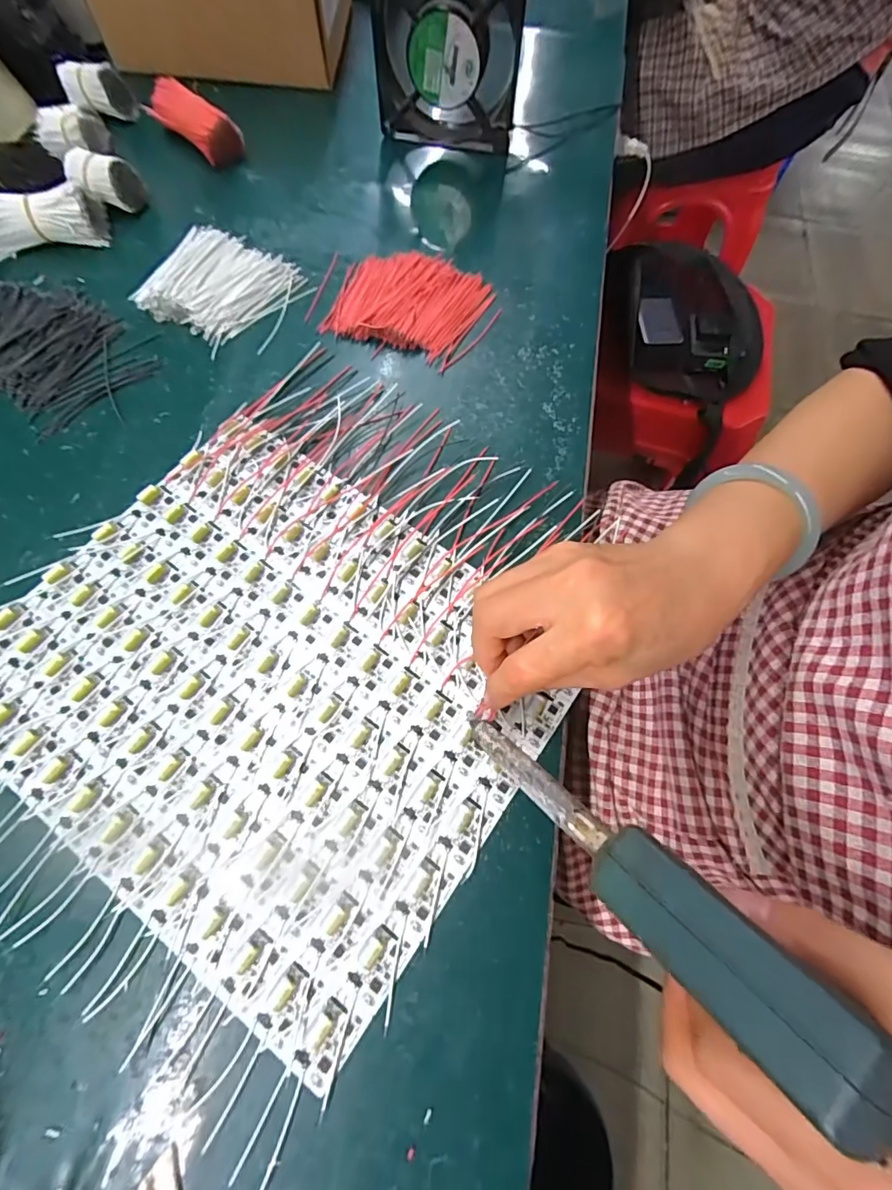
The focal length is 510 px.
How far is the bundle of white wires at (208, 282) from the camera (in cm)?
39.1
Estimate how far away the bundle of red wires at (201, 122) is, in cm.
44.8
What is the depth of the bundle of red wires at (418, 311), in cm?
38.9
